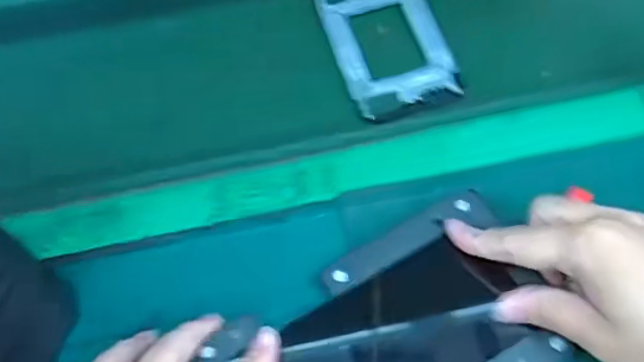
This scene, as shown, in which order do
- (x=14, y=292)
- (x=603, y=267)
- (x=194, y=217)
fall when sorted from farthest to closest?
1. (x=194, y=217)
2. (x=14, y=292)
3. (x=603, y=267)

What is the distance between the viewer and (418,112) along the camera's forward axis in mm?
458

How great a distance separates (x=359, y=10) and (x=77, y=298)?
0.915 feet

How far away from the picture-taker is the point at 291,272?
394 millimetres

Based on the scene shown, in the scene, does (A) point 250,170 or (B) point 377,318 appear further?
(B) point 377,318

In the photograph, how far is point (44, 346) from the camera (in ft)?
1.239

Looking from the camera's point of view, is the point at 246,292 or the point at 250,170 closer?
the point at 246,292

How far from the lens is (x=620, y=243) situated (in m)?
0.301

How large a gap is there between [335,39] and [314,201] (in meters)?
0.136

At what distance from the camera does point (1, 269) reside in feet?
1.100

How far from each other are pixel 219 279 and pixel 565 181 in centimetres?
21.7

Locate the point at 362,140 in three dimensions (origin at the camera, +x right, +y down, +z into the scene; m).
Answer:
(0.027, -0.027, 0.445)

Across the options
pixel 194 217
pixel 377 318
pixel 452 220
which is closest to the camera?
pixel 452 220

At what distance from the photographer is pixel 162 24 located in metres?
0.560

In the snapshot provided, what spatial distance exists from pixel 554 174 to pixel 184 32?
31.6 cm

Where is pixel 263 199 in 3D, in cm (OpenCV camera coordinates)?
(-3.6, 1.2, 43.0)

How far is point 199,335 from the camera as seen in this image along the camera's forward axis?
14.09 inches

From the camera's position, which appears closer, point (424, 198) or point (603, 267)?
point (603, 267)

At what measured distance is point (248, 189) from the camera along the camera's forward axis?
1.432 feet

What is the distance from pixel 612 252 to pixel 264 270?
0.195 m

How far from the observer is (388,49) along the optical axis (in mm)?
489

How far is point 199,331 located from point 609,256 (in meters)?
0.208

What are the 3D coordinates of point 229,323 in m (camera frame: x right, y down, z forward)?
(-0.051, 0.079, 0.380)
